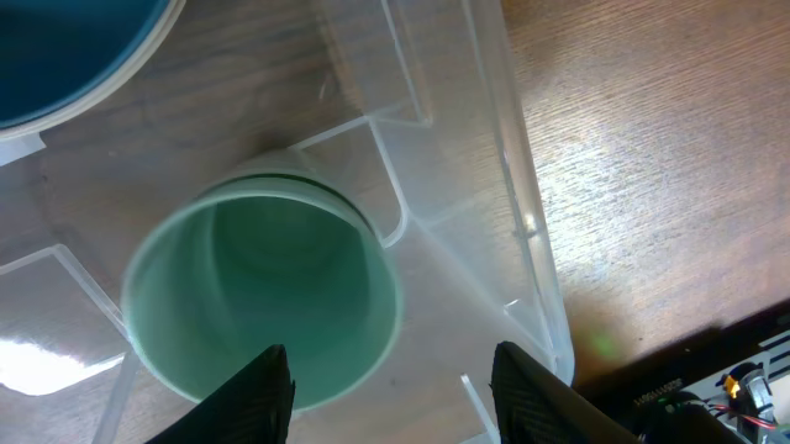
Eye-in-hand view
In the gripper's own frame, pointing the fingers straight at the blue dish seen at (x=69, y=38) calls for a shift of 13 centimetres left and 7 centimetres up.
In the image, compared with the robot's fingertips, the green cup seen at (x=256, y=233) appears higher.
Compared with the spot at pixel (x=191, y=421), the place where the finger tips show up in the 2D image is higher.
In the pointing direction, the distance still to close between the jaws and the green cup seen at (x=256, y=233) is 10 centimetres.
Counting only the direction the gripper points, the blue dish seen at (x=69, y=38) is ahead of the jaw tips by 11 centimetres.
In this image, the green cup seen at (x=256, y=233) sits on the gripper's left.
